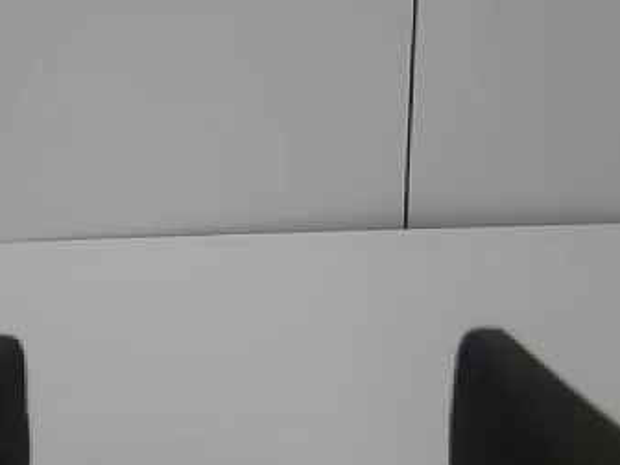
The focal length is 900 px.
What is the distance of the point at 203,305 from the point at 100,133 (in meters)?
0.144

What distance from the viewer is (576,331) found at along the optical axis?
1.931 feet

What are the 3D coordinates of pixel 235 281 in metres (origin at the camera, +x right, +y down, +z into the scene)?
(-0.052, 0.034, 0.636)

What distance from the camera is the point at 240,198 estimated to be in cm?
67.5

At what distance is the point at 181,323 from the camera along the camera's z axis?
0.597 m

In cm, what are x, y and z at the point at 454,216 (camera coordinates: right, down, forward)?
(10.8, -1.3, 69.9)

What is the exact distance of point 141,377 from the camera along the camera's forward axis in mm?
553

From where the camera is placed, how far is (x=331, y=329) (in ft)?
1.937

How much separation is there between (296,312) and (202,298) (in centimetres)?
6.6

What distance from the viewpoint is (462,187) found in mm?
685

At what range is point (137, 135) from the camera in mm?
640

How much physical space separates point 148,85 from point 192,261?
5.19 inches

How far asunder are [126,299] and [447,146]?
253 millimetres

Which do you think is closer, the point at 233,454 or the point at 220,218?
the point at 233,454

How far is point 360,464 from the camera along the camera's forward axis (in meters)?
0.496

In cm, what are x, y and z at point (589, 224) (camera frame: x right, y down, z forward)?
(20.7, -0.8, 70.9)

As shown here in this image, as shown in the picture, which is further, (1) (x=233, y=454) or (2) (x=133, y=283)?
(2) (x=133, y=283)

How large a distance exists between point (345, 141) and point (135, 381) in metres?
0.228

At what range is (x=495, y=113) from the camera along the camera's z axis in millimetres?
653

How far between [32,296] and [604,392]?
0.367m
